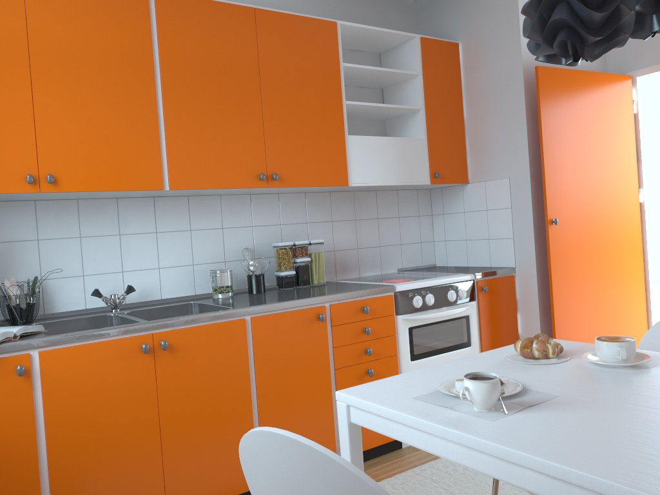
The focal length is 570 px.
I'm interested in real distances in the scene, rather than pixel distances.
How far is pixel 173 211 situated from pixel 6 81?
1002 mm

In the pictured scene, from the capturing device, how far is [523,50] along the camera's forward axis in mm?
3377

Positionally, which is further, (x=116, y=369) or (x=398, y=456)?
(x=398, y=456)

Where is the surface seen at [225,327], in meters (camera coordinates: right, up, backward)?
(-0.37, -0.37, -2.43)

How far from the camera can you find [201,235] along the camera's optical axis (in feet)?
10.2

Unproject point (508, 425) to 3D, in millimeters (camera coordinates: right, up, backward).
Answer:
(376, -356, -1100)

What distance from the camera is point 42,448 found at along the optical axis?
2.05 meters

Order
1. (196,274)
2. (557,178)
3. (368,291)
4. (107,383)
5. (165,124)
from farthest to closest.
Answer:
(557,178) → (196,274) → (368,291) → (165,124) → (107,383)

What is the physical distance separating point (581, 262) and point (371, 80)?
5.56 feet

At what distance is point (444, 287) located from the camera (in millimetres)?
3159

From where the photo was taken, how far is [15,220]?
2605 mm

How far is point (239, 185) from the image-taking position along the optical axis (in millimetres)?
2836

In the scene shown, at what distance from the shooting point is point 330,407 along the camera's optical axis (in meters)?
2.73

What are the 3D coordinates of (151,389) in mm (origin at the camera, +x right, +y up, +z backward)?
(-636, -586, -2256)

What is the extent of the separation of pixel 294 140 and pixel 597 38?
2.21 meters

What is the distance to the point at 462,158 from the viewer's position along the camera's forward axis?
3728 mm

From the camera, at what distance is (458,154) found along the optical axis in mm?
3707

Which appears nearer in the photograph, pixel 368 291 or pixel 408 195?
pixel 368 291

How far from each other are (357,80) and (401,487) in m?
2.34

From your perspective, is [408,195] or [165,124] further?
[408,195]

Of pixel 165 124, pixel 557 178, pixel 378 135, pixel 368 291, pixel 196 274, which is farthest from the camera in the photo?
pixel 378 135

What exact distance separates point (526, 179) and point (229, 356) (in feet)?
6.81

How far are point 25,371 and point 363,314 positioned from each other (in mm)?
1517
